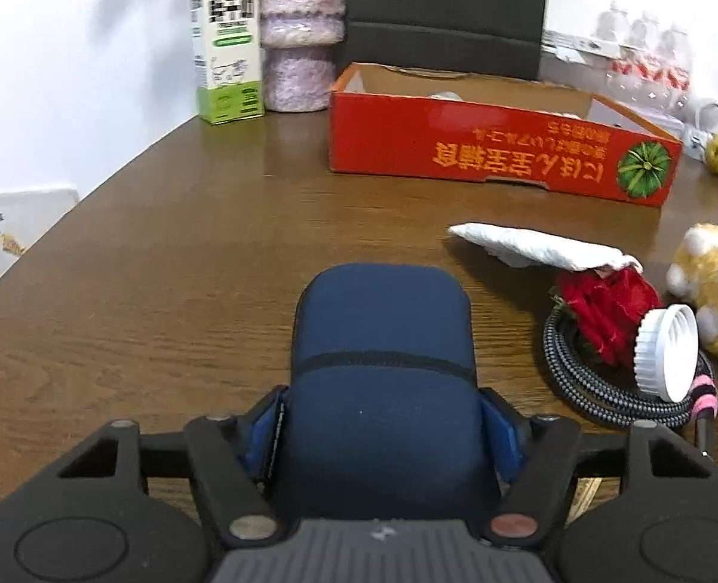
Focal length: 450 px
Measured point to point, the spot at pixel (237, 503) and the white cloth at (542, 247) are 181 mm apart.
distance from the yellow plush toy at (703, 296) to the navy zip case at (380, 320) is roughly 182 mm
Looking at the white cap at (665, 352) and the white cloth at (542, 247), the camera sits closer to the white cap.
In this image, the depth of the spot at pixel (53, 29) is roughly 573 mm.
